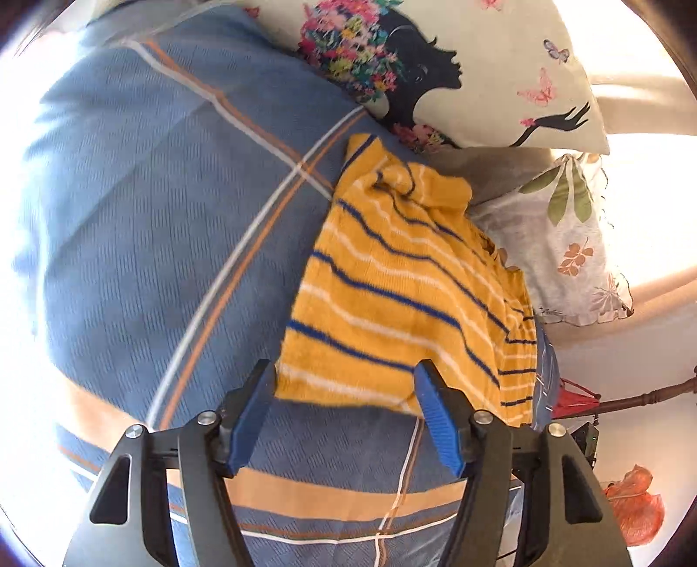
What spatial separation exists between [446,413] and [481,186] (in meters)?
0.396

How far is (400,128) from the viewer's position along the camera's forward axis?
0.266m

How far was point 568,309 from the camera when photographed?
0.449m

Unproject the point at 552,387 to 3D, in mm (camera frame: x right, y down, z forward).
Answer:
(583, 266, 559)

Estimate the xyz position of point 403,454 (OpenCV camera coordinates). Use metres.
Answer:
(0.046, 0.129, 0.184)

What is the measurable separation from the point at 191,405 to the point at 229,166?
0.463 feet

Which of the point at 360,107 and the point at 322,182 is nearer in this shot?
the point at 322,182

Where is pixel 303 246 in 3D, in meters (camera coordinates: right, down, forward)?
(-0.028, -0.031, 0.172)

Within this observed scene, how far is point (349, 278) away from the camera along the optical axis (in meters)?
0.160

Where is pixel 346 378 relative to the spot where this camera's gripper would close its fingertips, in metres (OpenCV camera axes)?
(0.000, 0.012, 0.013)

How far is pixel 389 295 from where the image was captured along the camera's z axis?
17.2 centimetres

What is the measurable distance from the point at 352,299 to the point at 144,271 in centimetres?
11.7

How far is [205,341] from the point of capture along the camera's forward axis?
12.3 centimetres

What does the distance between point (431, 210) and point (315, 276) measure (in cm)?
15.4

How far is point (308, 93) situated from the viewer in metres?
0.197

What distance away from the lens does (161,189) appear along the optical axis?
0.117 meters

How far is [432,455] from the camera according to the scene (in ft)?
0.671

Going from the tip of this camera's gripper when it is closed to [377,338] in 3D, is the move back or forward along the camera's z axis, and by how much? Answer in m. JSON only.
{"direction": "forward", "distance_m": 0.030}

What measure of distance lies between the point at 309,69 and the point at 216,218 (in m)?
0.194

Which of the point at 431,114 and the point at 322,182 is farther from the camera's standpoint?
the point at 431,114

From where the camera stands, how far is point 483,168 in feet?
1.130

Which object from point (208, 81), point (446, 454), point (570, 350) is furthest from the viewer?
point (570, 350)

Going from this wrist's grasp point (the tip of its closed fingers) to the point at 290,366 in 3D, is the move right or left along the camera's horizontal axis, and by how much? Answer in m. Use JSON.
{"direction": "left", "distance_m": 0.027}

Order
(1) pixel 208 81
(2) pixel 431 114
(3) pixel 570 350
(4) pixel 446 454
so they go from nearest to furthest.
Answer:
(4) pixel 446 454, (1) pixel 208 81, (2) pixel 431 114, (3) pixel 570 350

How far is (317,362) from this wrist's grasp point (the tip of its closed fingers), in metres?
0.016

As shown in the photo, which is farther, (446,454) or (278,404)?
(278,404)

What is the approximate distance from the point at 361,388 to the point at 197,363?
0.091m
